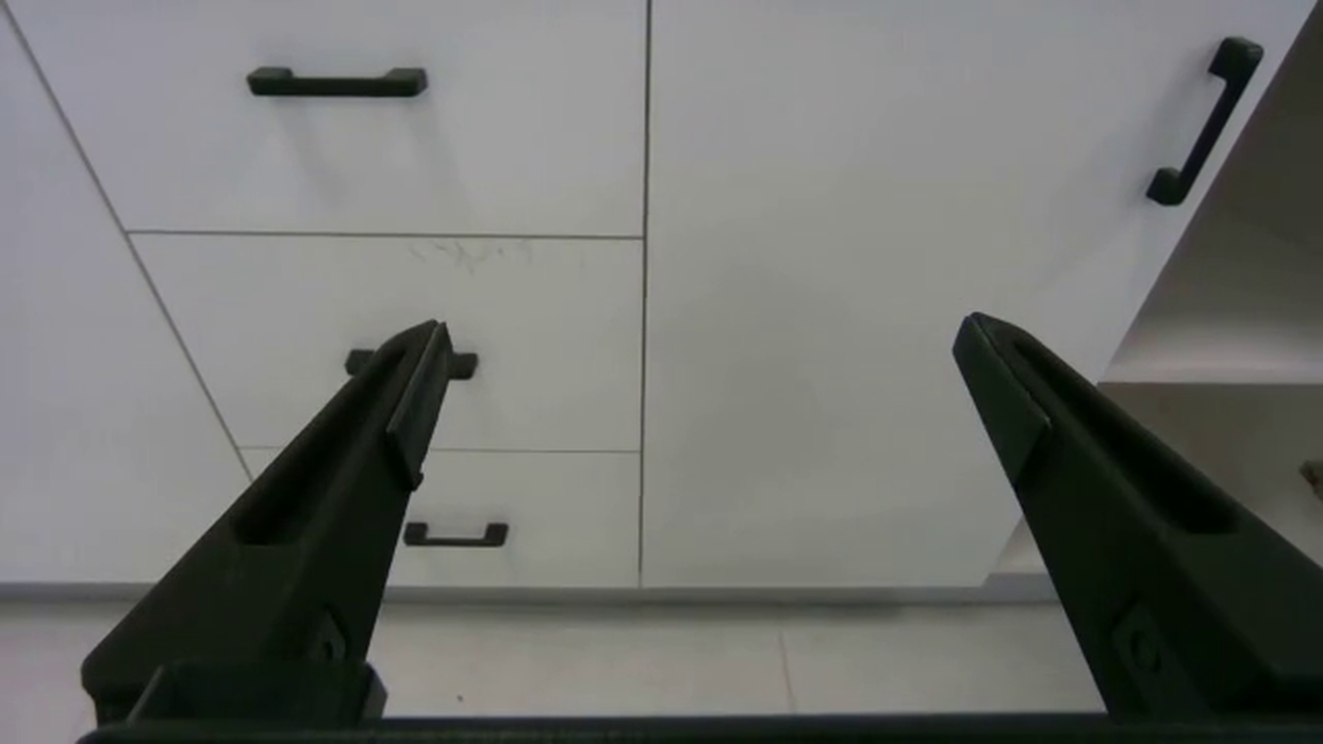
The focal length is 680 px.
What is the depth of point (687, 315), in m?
0.532
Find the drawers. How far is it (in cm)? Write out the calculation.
Pixel: (393, 153)
Edges: (69, 117), (641, 117)
Size in the image = 641 - 69 = 572 px
Actual size ~ 37.6 cm
Depth = focal length * actual size / size in the image = 680 * 37.6 / 572 = 44.7 cm
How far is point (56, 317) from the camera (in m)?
0.541
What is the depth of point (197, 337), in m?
0.550
